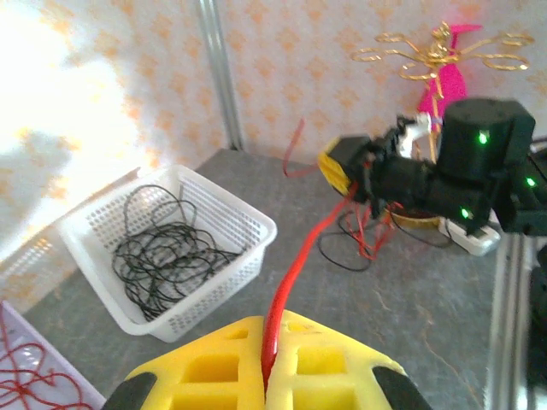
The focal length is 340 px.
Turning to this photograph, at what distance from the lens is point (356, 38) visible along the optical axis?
0.677 m

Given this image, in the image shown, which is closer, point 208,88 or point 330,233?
point 330,233

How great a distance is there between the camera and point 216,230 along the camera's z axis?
67.1 cm

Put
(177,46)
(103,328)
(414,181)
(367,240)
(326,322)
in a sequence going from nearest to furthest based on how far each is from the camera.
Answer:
(414,181) < (326,322) < (103,328) < (367,240) < (177,46)

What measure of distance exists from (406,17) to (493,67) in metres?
0.176

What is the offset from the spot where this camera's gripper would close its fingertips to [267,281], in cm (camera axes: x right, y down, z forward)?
(-0.4, 9.6, 48.8)

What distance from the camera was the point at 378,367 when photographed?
6.2 cm

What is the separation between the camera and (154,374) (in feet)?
0.203

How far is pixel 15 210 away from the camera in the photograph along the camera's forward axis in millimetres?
565

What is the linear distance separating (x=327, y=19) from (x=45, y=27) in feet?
1.679

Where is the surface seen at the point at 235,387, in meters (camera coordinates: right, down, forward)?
(-0.006, 0.032, 0.059)

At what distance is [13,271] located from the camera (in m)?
0.583

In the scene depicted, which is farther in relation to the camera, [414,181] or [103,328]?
[103,328]

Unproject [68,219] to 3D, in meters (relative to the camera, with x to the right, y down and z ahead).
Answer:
(-0.371, 0.025, 0.618)

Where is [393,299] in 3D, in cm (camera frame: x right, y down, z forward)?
(19.4, 14.6, 52.2)

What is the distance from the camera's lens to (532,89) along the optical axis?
0.576 meters

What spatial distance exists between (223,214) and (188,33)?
458 mm

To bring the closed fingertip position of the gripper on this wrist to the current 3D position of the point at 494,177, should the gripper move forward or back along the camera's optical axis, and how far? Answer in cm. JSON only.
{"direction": "forward", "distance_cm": 21.9}

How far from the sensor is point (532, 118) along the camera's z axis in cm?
28.3

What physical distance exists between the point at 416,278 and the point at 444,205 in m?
0.242

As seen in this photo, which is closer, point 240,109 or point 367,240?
point 367,240

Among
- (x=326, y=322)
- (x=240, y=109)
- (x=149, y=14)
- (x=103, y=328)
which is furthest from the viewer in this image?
(x=240, y=109)

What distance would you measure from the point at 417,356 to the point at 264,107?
682 millimetres

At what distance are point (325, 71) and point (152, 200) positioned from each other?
0.475m

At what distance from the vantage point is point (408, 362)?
1.461 ft

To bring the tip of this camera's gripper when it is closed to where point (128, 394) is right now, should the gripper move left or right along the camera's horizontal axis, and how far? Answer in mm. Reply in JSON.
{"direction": "left", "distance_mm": 25}

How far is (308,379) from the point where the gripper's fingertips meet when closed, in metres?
0.035
